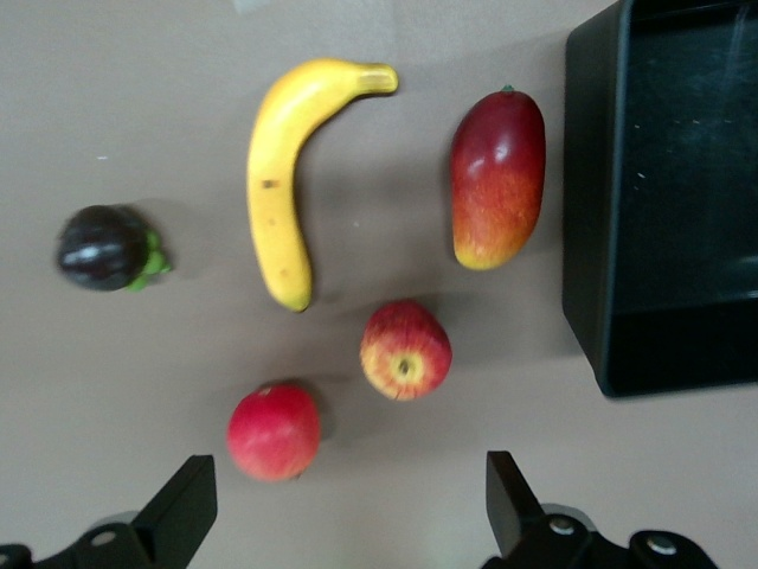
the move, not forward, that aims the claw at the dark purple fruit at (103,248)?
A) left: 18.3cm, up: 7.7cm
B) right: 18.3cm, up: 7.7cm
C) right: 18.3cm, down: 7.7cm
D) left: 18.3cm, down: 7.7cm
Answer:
A
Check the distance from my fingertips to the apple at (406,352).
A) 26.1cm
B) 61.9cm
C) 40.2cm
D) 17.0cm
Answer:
D
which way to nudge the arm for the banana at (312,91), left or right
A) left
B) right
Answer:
A
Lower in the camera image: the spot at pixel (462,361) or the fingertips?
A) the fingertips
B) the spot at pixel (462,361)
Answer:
A
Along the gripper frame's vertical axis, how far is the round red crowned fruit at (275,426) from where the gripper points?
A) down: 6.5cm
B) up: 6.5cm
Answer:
A
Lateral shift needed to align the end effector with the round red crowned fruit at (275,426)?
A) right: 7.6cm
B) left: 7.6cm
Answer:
B
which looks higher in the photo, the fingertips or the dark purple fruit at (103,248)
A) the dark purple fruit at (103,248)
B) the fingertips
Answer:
A
